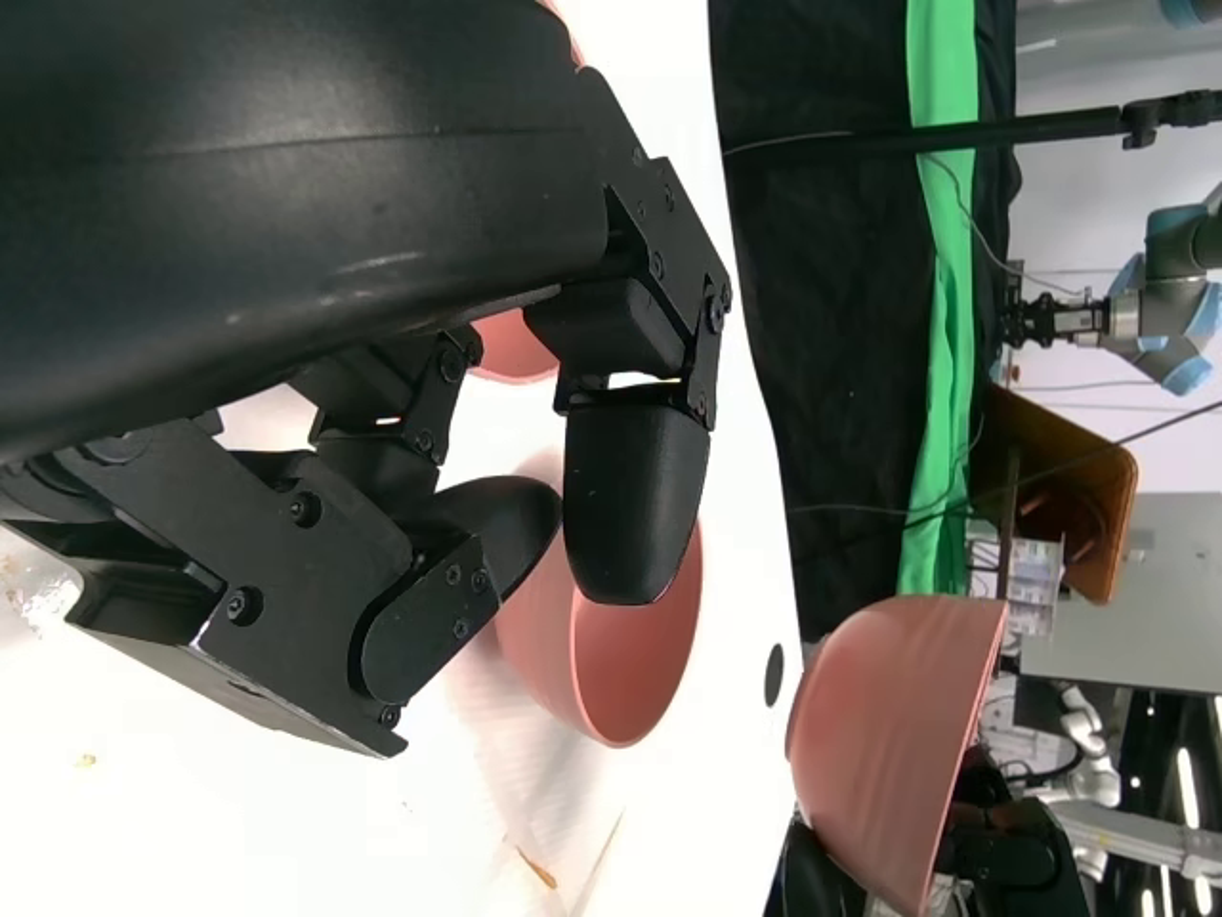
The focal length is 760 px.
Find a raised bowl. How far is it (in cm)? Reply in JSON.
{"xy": [898, 736], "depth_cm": 23.6}
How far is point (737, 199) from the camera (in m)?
0.830
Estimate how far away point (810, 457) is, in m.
1.002
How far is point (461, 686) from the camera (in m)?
0.294
